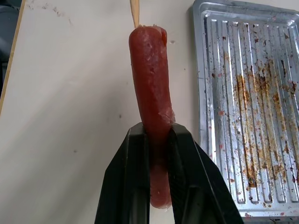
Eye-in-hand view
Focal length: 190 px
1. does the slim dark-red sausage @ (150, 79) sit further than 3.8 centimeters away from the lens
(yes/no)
yes
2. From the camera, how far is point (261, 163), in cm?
17.0 centimeters
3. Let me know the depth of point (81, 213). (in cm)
14.6 centimeters
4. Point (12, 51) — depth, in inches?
6.8 inches
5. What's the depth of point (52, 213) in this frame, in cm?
14.4 centimeters
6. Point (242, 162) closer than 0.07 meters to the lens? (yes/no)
no
